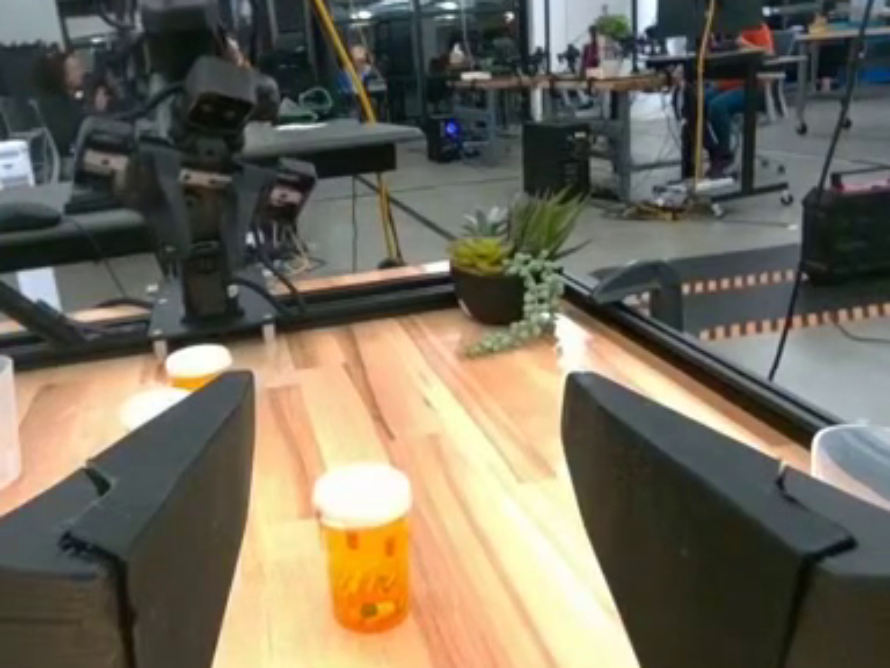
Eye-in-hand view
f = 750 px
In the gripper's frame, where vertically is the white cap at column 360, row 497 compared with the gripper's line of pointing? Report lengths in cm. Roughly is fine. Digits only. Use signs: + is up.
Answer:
-17
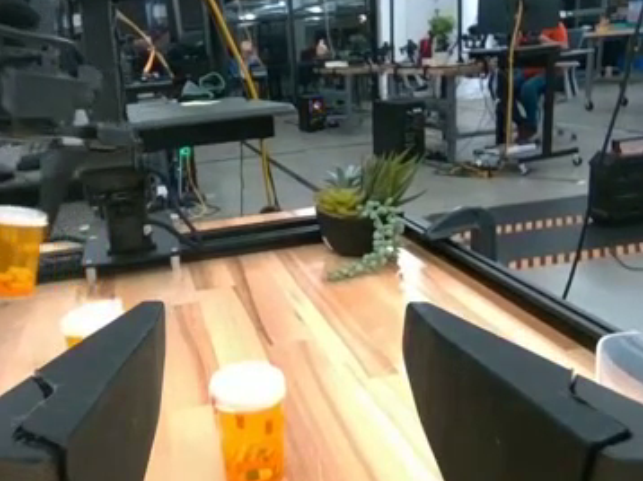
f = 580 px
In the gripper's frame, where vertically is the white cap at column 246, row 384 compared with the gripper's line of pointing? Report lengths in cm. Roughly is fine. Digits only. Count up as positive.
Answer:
-16
